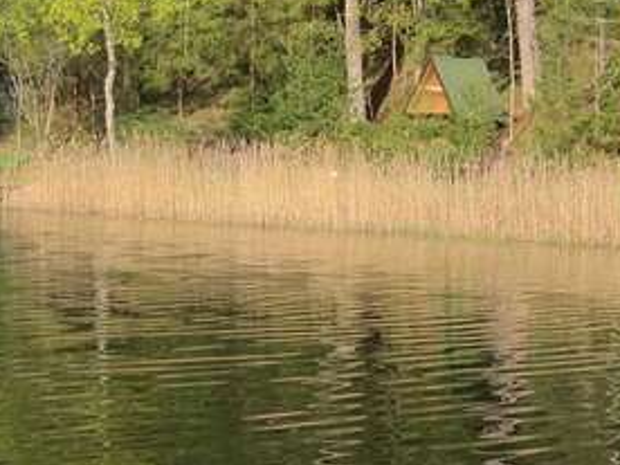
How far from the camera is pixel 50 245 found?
20.7 metres

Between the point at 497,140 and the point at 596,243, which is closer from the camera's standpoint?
the point at 596,243

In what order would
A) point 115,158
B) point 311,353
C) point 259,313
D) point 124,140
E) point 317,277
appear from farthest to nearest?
point 124,140 → point 115,158 → point 317,277 → point 259,313 → point 311,353

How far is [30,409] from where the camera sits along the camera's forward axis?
8744mm

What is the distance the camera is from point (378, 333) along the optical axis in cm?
1200

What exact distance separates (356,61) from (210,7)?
718 centimetres

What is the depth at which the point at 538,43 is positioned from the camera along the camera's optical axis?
30.4 meters

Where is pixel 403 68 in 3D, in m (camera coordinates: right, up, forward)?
(2.30, 4.05, 35.43)

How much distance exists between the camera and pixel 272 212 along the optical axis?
75.8 feet

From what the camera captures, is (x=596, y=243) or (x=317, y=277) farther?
(x=596, y=243)

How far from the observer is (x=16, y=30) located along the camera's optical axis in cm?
3702

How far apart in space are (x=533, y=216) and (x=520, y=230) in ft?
0.93

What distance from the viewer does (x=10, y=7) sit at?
37427 mm

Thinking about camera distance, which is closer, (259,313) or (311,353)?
(311,353)

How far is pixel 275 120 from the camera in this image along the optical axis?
33.5m

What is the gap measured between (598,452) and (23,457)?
9.88 feet

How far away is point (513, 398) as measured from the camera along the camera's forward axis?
9171 millimetres

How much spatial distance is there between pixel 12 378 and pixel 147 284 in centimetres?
588

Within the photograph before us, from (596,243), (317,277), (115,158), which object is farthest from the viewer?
(115,158)

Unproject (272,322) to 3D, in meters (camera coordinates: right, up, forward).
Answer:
(-0.32, -0.78, 12.66)

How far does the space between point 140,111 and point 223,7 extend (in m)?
7.16

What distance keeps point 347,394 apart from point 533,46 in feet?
69.8

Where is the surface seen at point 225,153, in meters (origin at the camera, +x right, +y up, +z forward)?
(-1.53, 1.43, 26.17)
